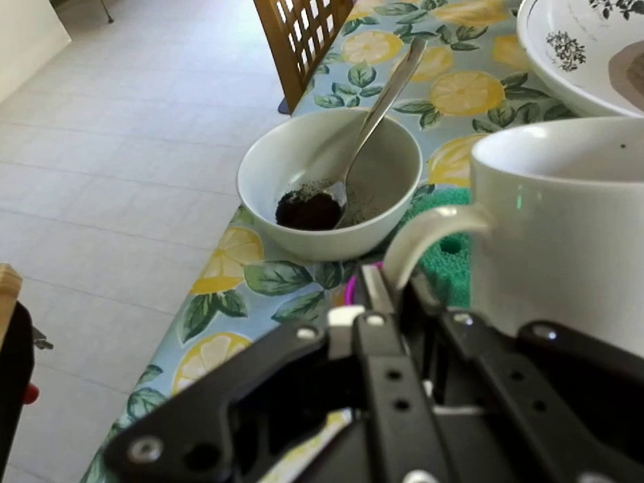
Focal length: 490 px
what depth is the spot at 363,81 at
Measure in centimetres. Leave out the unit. 57.5
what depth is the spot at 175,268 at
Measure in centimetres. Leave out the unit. 143.1
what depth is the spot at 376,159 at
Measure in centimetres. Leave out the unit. 42.9
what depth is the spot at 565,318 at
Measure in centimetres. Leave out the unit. 13.5
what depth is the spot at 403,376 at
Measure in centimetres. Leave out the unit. 9.8
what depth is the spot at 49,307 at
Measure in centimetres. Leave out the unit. 140.3
